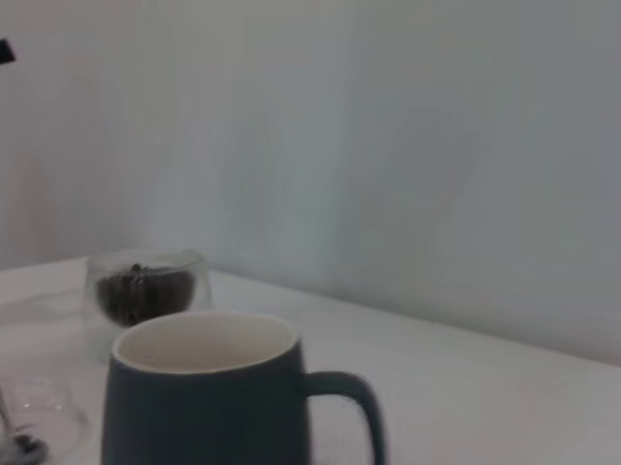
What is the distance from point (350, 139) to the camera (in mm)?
565

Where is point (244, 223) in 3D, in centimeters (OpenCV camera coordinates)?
(-8.3, -1.2, 66.9)

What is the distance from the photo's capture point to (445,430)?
1.126ft

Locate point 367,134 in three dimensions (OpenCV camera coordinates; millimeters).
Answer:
(47, -94, 554)

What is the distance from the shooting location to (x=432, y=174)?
1.710 feet

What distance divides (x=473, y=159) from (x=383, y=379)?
205mm

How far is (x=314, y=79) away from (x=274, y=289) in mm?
222

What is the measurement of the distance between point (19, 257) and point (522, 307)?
32.90 inches

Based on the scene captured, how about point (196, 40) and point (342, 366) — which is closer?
point (342, 366)

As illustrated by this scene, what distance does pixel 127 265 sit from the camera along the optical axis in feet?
1.51

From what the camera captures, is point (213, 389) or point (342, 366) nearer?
point (213, 389)

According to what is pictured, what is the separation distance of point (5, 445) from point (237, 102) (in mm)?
427

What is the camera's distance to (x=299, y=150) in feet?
1.99

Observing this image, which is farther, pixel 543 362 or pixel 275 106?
pixel 275 106

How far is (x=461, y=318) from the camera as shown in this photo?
0.52 meters

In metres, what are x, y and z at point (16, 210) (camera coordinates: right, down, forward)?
(-0.495, -0.038, 0.976)

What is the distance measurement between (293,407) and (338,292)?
0.36 m

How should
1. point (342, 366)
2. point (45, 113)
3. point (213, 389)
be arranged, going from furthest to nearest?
1. point (45, 113)
2. point (342, 366)
3. point (213, 389)

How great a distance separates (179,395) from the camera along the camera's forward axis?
0.22m

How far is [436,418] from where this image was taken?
1.171ft

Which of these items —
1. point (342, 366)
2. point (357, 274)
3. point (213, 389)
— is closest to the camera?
point (213, 389)

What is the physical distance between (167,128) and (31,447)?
474 millimetres

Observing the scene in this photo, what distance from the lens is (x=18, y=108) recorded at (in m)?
0.92
